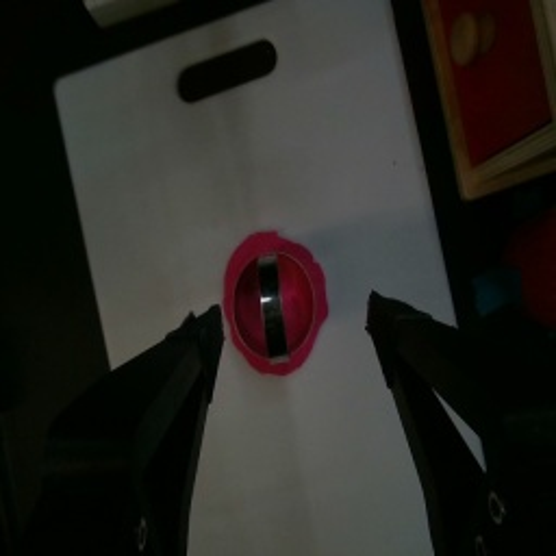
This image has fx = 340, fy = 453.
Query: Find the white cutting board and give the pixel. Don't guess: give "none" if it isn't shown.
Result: [155, 218]
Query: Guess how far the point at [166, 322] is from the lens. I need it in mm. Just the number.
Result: 271
